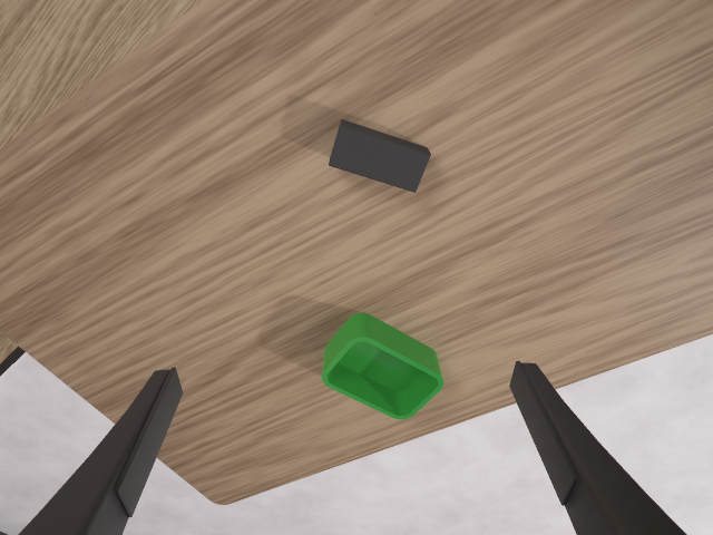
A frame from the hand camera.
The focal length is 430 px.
the point at (383,213) depth estimate	0.338 m
the block @ (379,156) distance from viewpoint	0.294 m
deeper of the tray @ (381,369) and the point at (425,50)	The tray @ (381,369)
the point at (671,342) z distance from camera	0.403 m
farther of the point at (367,337) and the point at (450,12)	The point at (367,337)
